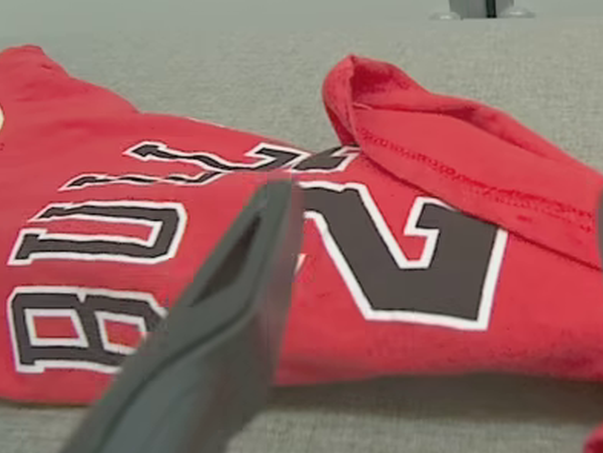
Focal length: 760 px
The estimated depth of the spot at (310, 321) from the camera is 197 millimeters.
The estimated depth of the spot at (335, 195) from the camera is 223 millimeters.
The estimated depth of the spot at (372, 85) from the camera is 271 millimeters.
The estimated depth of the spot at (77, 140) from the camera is 311 millimeters.
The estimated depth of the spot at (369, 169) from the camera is 231 millimeters.
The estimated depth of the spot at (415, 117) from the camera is 253 millimeters.
